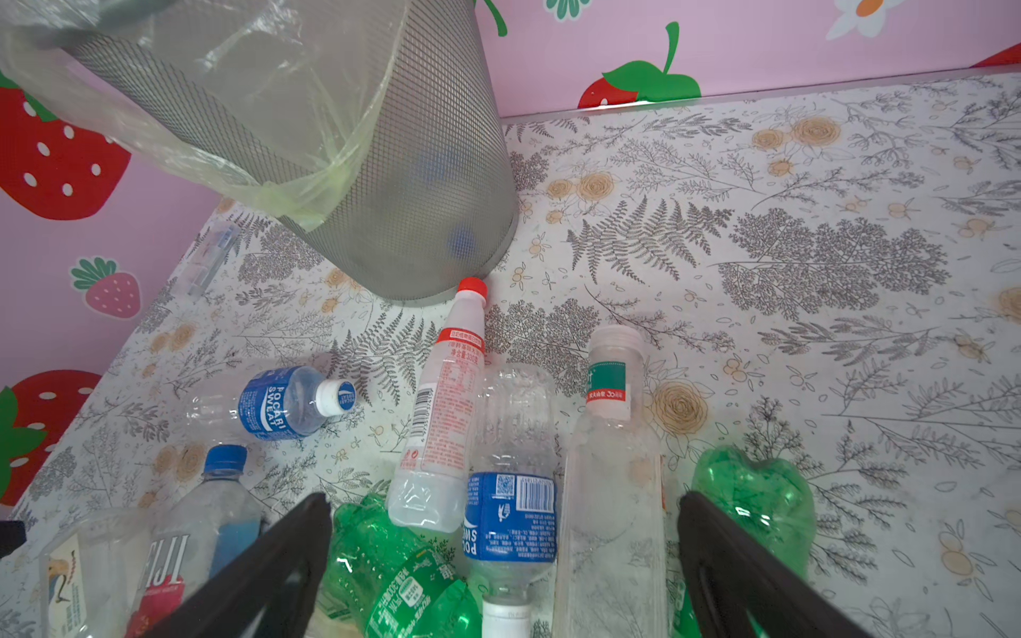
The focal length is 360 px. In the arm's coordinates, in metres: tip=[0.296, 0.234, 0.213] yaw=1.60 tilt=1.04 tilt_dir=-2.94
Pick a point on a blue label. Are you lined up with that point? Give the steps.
Blue label: pixel (508, 512)
Spot straight below the gripper: (568, 531)
Offset right in the image ≈ -0.035 m
Offset up in the image ≈ 0.010 m
Image right, in the arm's axes = (cos(yaw), sin(yaw)) = (cos(1.60), sin(1.60)) = (-0.029, 1.000)
Image up, in the arm's axes = (-sin(yaw), cos(yaw)) = (-1.000, -0.029)
Move = offset right · image right + offset up · image up = -0.035 · (-0.029, 1.000) + 0.010 · (-1.000, -0.029) = (-0.009, -0.035) m
Goal = tip + move = (0.296, 0.234) + (-0.009, -0.035) = (0.287, 0.199) m
Distance to move = √((-0.009)² + (-0.035)²) = 0.036 m
Lined up (within 0.02 m)? 0.036 ≥ 0.02, so no
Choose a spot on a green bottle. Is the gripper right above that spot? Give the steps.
Green bottle: pixel (391, 586)
Spot straight below the gripper: (568, 531)
Offset right in the image ≈ -0.113 m
Offset up in the image ≈ -0.027 m
Image right, in the arm's axes = (cos(yaw), sin(yaw)) = (cos(1.60), sin(1.60)) = (-0.029, 1.000)
Image up, in the arm's axes = (-sin(yaw), cos(yaw)) = (-1.000, -0.029)
Move = offset right · image right + offset up · image up = -0.113 · (-0.029, 1.000) + (-0.027) · (-1.000, -0.029) = (0.030, -0.112) m
Goal = tip + move = (0.296, 0.234) + (0.030, -0.112) = (0.326, 0.122) m
Distance to move = √(0.030² + (-0.112)²) = 0.116 m
Lined up (within 0.02 m)? 0.116 ≥ 0.02, so no
